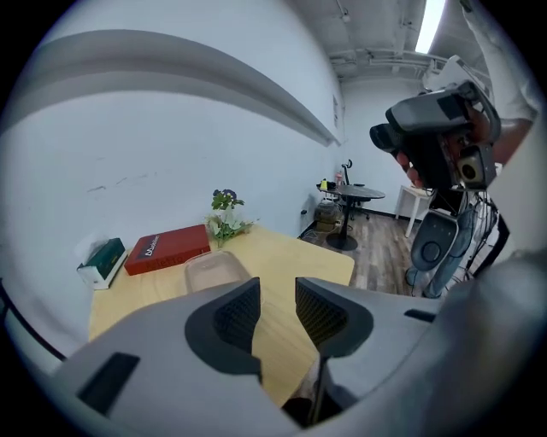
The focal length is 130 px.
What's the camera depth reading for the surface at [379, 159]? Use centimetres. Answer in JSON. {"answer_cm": 211}
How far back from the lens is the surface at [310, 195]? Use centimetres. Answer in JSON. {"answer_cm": 170}
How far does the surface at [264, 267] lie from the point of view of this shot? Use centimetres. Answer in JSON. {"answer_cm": 30}
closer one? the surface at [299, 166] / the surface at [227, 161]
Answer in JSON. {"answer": "surface at [227, 161]"}
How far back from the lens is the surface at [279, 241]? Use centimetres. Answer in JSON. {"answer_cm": 42}
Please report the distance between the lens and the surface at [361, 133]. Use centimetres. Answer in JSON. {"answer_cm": 214}
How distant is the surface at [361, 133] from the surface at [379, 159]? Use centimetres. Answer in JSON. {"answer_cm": 66}
